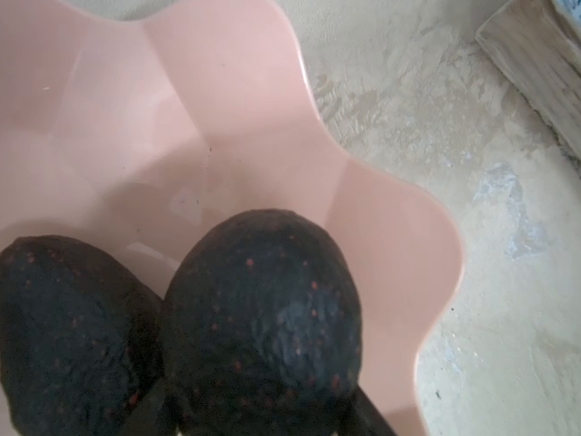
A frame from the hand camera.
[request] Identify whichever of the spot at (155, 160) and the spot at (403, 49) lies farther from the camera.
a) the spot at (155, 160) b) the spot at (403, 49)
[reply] b
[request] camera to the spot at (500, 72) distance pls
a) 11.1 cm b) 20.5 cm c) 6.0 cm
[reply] b
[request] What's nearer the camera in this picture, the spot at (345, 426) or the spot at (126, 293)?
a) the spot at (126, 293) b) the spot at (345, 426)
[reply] b
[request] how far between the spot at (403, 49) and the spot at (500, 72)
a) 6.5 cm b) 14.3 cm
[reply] a
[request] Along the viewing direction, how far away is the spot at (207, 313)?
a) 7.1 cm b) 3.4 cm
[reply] a
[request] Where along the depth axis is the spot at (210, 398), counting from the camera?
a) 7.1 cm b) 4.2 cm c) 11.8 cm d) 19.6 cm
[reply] a
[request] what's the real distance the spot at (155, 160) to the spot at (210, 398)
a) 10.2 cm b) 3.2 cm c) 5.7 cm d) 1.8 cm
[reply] a
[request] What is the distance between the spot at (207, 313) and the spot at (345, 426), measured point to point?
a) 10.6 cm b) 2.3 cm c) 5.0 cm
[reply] c
